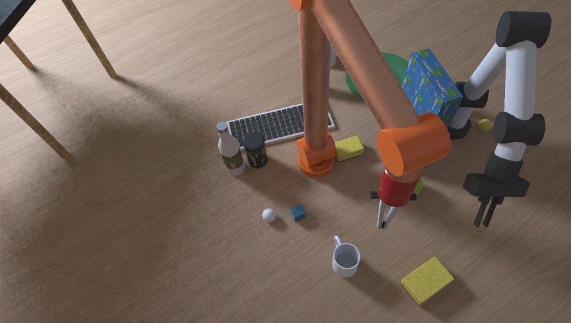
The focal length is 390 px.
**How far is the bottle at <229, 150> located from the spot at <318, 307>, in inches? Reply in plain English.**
About 19.9 inches, straight-line.

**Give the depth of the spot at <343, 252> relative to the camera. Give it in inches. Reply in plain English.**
Its depth is about 44.0 inches.

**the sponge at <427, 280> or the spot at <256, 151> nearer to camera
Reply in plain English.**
Going with the sponge at <427, 280>.

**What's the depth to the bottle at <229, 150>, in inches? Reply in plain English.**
The bottle at <229, 150> sits about 45.7 inches away.

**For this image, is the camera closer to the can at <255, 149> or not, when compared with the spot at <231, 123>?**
Yes.

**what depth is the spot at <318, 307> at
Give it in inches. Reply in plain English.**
I'd estimate 41.5 inches.

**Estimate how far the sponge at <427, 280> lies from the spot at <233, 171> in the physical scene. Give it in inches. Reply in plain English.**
The distance is about 25.5 inches.

